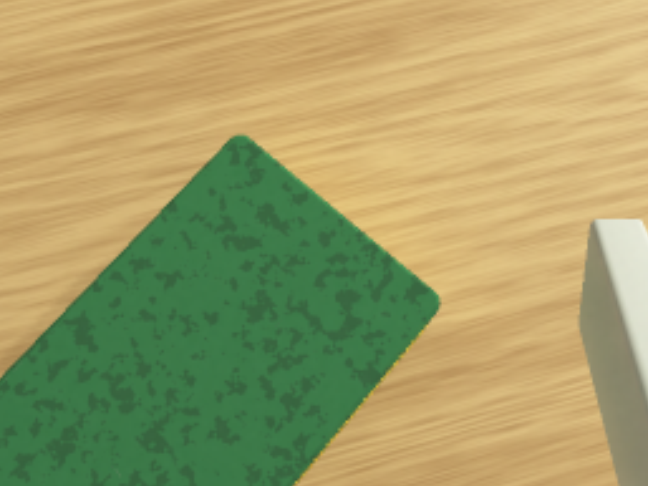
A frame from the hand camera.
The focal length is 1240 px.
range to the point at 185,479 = 25.3 cm.
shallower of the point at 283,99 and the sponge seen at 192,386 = The sponge seen at 192,386.
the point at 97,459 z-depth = 25.3 cm.
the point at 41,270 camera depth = 29.1 cm.
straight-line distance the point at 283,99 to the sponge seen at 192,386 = 8.3 cm.
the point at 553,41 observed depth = 31.7 cm.
